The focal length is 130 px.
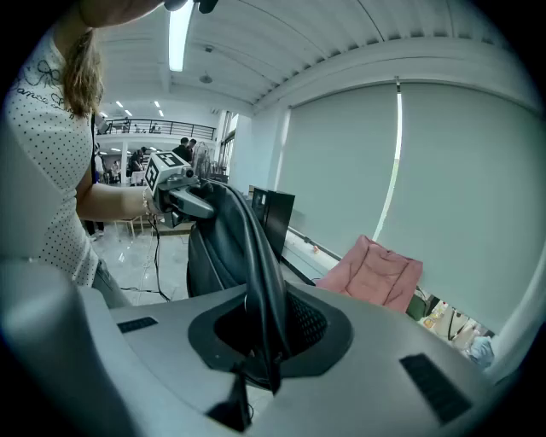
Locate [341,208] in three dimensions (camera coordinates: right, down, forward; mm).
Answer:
(757, -107, 1370)

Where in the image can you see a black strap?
(255, 290)

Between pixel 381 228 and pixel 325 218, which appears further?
pixel 325 218

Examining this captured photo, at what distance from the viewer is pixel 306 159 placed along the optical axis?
5.713 ft

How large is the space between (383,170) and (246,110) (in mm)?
3018

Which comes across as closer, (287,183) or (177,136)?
(287,183)

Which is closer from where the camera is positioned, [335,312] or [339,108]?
[335,312]

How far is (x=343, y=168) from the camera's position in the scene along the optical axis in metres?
1.315

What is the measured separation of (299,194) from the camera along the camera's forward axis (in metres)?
1.885

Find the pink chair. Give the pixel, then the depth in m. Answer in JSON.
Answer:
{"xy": [375, 271], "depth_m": 0.910}

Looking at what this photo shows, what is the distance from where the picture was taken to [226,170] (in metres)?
4.285

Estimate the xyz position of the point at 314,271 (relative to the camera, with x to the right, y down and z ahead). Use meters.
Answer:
(0.486, 0.663, 1.490)

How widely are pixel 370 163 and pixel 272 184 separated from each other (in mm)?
1592

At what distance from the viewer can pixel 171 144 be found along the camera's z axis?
442.5 centimetres

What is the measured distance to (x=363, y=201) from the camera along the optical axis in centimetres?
115.9

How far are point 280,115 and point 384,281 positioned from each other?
2.661m

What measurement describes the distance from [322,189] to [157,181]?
1638 mm

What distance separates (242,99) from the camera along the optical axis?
86.91 inches

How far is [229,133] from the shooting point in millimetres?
4749
